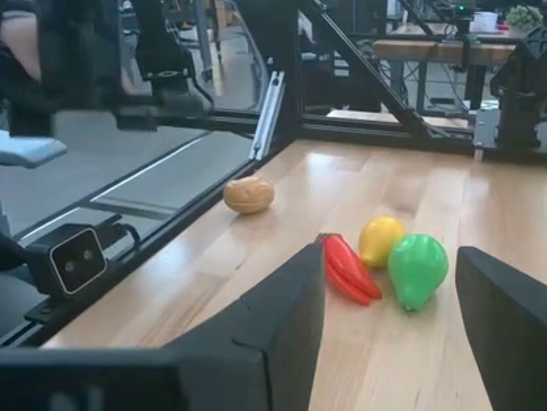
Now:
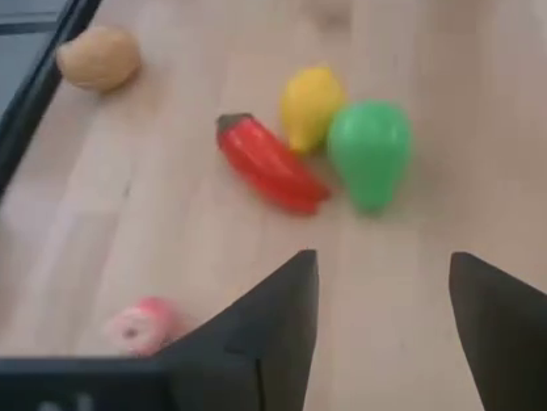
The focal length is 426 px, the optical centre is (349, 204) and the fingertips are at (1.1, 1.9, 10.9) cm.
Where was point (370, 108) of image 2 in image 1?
[422, 239]
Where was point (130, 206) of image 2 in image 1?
[237, 275]
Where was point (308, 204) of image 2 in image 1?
[365, 297]
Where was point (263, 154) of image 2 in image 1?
[342, 257]
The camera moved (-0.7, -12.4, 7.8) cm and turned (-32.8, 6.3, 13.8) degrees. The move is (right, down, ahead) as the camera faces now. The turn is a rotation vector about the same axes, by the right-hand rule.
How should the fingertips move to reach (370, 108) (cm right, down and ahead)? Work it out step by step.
In image 1: (422, 239)
Lens distortion: small
With the camera's turn undone = (422, 239) rotated by (32.8, -6.3, -13.8) degrees = (355, -36)
Shift in y = -36 - 108 = -144 px
Pixels from centre = -36 - 204 = -240 px
Depth = (focal length · move down - pixels from centre · move ahead) / shift = (426 · (-12.4) - (-240) · 7.8) / (-144) = (-5282.4 - (-1872)) / (-144) = -3410.4 / (-144) = 23.7 cm
Right of the camera = (x - centre x) · depth / focal length = (370 - 349) · 23.7 / 426 = 1.2 cm
Down from the camera = (y - centre y) · depth / focal length = (108 - 204) · 23.7 / 426 = -5.3 cm
From the fingertips = (right, down, depth) - fingertips = (1.2, -5.3, 23.7) - (1.1, 1.9, 10.9) = (0.1, -7.2, 12.8) cm
Between the fingers? no
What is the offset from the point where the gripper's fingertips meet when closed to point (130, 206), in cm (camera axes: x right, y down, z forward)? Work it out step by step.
In image 1: (237, 275)
Lens distortion: small
With the camera's turn undone = (237, 275) rotated by (32.8, -6.3, -13.8) degrees = (167, 56)
Shift in y = 56 - 206 = -150 px
Pixels from centre = 56 - 204 = -148 px
Depth = (focal length · move down - pixels from centre · move ahead) / shift = (426 · (-12.4) - (-148) · 7.8) / (-150) = (-5282.4 - (-1154.4)) / (-150) = -4128 / (-150) = 27.5 cm
Right of the camera ≈ -14.3 cm
Down from the camera ≈ 0.2 cm
From the fingertips = (right, down, depth) - fingertips = (-14.3, 0.2, 27.5) - (1.1, 1.9, 10.9) = (-15.4, -1.7, 16.6) cm
Between the fingers? no
